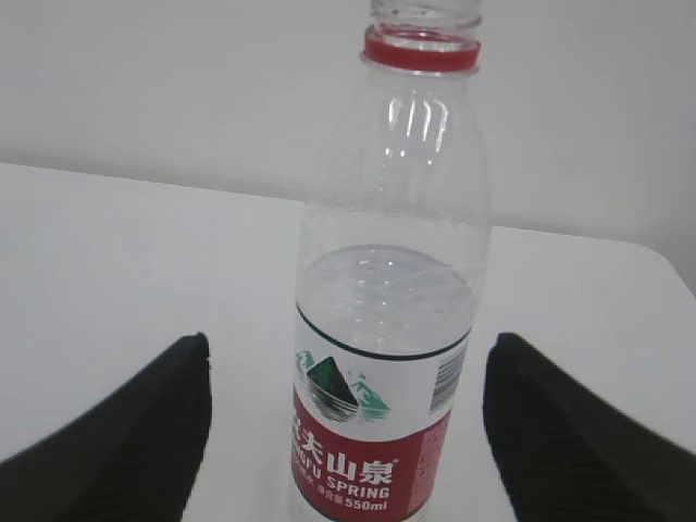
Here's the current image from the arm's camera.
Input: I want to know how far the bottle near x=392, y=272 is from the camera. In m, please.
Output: 0.158
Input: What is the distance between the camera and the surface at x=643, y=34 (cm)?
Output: 41.5
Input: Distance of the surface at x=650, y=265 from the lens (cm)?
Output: 46.3
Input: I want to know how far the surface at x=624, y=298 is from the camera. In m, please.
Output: 0.419
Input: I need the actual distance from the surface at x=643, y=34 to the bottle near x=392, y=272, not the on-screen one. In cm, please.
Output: 37.4
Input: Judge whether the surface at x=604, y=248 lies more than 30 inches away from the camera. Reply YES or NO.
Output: NO
